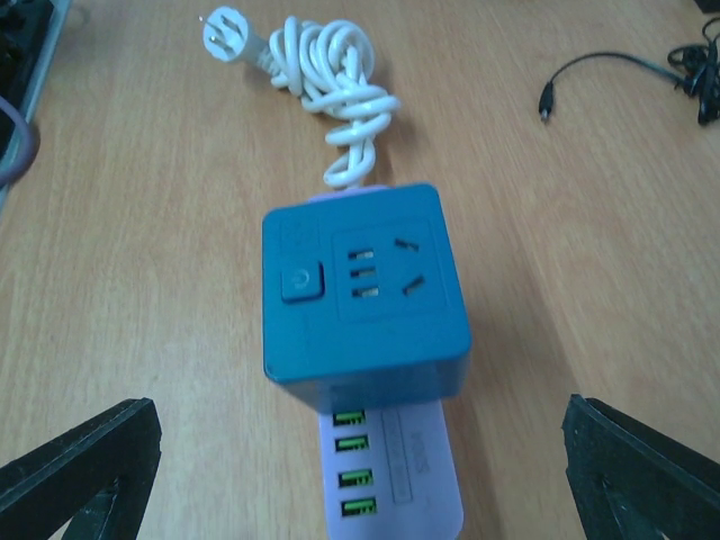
[request] Tell me how far into the scene the blue cube adapter at (x=360, y=293) sits, measured from the camera.
A. 345 millimeters
B. 82 millimeters
C. 214 millimeters
D. 132 millimeters
[reply] D.
[request] Which direction along each gripper axis, and how far, to get the fingertips on the purple socket strip at (x=401, y=478)?
A. right 15 millimeters, down 66 millimeters, forward 39 millimeters
B. right 15 millimeters, up 66 millimeters, forward 39 millimeters
[reply] A.
[request] Distance and direction, both horizontal and vertical, from the gripper's aim to the blue cube adapter at (x=360, y=293)? Roughly is fine.
[reply] Right 0 millimeters, up 7 millimeters
